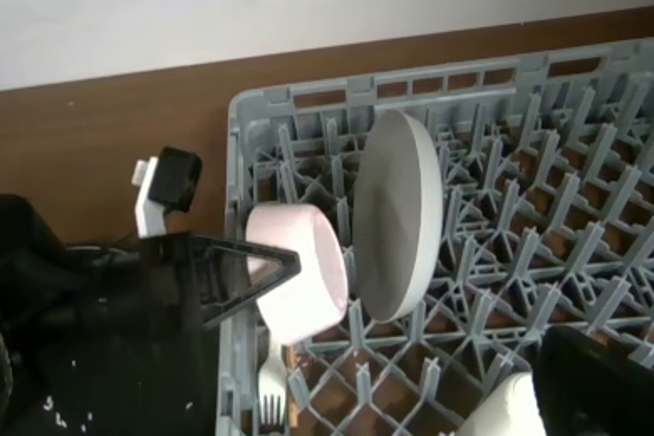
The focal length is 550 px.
| required lateral move for the white cup near 304,306 | right |
| the white fork in-plane end effector correction | 8 mm to the right, 316 mm down |
| range to the white cup near 304,306 | 460 mm |
